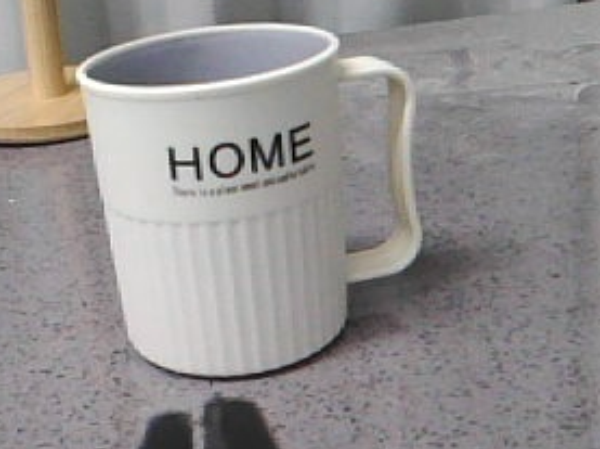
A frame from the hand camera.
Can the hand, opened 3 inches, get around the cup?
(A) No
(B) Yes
(A)
